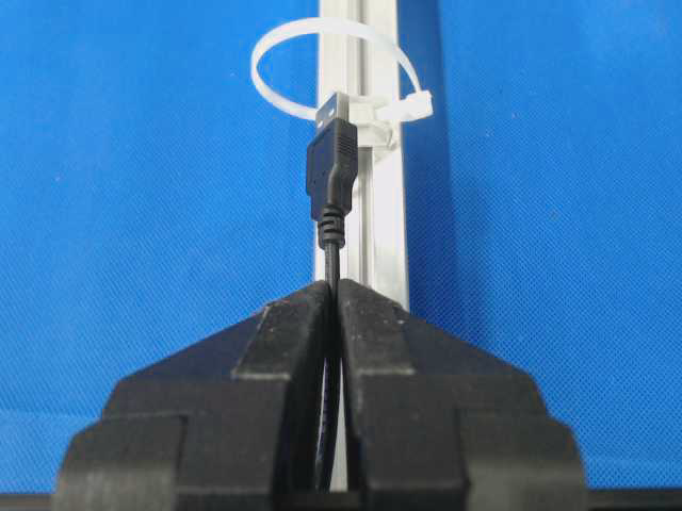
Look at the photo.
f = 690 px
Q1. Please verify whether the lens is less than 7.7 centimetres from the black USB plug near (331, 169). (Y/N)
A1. N

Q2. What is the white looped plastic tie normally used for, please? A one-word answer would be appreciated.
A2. Fastening

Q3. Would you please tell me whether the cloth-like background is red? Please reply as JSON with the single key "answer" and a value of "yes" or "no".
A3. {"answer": "no"}

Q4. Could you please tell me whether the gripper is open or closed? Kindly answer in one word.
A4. Closed

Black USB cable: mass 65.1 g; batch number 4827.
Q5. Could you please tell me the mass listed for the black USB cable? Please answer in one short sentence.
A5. The black USB cable's listed mass is 65.1 g.

